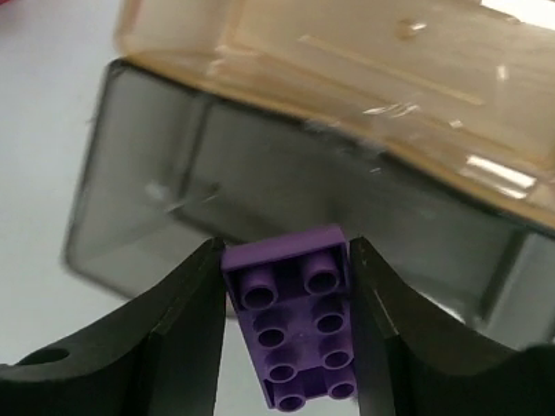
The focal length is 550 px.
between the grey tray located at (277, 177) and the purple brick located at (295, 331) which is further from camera the grey tray
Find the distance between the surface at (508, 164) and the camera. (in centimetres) roughly 20.4 centimetres
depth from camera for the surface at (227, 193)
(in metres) roughly 0.243 metres
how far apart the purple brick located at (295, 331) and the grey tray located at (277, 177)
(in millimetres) roughly 98 millimetres
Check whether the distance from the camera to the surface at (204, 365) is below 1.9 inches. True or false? false
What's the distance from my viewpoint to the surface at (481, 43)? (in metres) roughly 0.196 metres
